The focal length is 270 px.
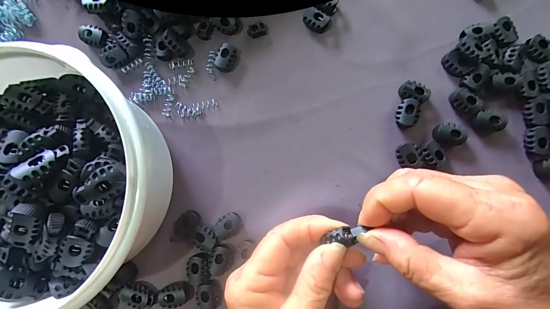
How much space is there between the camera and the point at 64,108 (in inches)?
7.03

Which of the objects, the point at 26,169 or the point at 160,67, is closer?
the point at 26,169

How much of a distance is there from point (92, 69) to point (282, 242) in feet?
0.504

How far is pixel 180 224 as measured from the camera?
21.4 cm

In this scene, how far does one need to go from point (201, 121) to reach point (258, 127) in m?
0.048

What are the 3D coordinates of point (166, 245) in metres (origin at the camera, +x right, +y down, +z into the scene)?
(-0.089, 0.074, 0.221)

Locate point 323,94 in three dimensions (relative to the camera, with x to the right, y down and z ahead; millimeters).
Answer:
(40, -50, 224)

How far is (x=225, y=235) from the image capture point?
0.695ft

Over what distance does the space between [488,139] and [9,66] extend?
0.351m

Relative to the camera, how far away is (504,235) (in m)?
0.115

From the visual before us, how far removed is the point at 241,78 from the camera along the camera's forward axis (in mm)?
229

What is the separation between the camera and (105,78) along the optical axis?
15.7 centimetres

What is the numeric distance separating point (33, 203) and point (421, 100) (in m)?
0.266

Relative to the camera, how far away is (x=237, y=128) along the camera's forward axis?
0.224 metres

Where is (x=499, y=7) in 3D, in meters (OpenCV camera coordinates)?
(0.181, -0.118, 0.218)

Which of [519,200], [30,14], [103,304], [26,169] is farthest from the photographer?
[30,14]

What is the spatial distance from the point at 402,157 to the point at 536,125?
0.102 metres

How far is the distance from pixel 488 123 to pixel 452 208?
124mm

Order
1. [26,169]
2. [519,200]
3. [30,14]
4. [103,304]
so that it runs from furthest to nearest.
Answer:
[30,14] > [103,304] > [26,169] > [519,200]

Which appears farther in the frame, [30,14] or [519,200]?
[30,14]

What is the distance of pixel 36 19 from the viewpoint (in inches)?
9.42

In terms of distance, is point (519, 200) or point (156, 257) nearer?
point (519, 200)

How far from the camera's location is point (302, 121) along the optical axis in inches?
8.80
